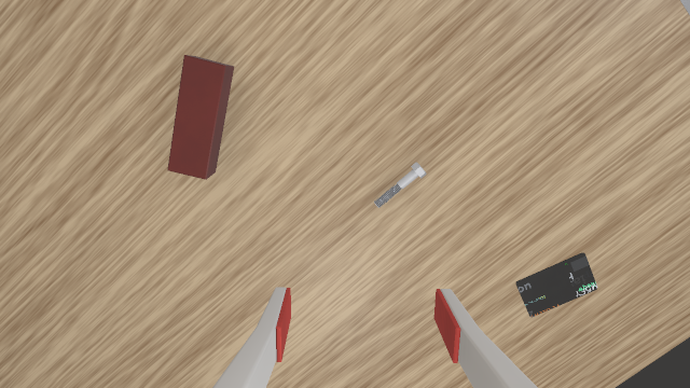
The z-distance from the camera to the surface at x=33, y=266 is 0.48 meters.
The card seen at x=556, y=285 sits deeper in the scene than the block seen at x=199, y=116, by 0.10 meters.
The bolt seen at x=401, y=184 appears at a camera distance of 0.45 meters.
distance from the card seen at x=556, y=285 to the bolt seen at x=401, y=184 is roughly 0.23 meters
